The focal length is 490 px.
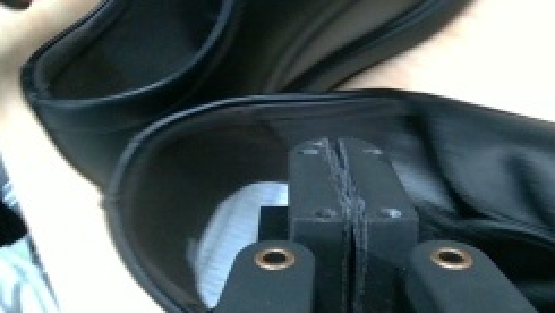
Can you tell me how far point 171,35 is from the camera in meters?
0.226

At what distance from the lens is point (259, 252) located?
0.073 meters

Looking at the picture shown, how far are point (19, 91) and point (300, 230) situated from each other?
0.357m

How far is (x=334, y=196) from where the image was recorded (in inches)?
3.35

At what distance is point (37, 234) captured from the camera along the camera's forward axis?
0.289m

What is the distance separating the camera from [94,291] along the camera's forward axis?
0.252 meters

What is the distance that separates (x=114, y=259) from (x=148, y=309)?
3.8 cm

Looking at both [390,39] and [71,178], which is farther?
[71,178]

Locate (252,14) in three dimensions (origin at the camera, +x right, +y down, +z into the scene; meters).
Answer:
(-0.009, -0.054, 0.187)

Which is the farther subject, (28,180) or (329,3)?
(28,180)

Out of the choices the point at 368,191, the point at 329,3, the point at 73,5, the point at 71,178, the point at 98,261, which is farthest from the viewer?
the point at 73,5

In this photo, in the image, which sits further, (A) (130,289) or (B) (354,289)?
(A) (130,289)

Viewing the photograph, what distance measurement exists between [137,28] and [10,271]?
0.631 feet

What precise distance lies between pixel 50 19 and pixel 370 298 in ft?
1.330

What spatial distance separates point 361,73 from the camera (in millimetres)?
253

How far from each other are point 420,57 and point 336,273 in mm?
188

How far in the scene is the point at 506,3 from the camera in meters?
0.239

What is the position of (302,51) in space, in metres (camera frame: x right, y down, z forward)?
(0.011, -0.045, 0.209)

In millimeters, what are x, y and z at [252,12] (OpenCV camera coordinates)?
(-9, -54, 187)

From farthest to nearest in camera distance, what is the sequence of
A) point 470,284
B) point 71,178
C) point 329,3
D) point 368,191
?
point 71,178, point 329,3, point 368,191, point 470,284

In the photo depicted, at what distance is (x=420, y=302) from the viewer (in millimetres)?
67

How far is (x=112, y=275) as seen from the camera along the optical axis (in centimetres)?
25.3

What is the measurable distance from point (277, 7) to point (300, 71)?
3.6cm
